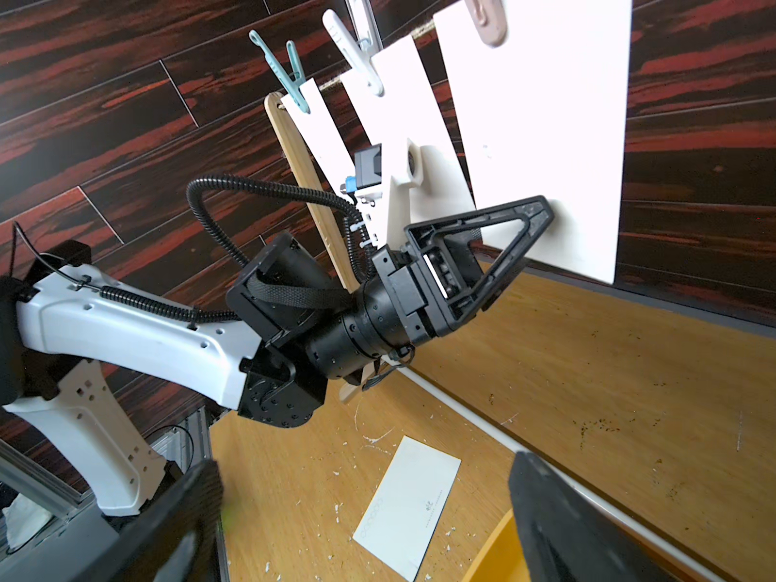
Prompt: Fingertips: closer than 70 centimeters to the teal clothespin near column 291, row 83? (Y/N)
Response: Y

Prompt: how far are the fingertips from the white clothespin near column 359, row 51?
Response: It's 26.8 centimeters.

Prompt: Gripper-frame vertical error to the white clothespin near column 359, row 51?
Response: Go 12.8 centimeters up.

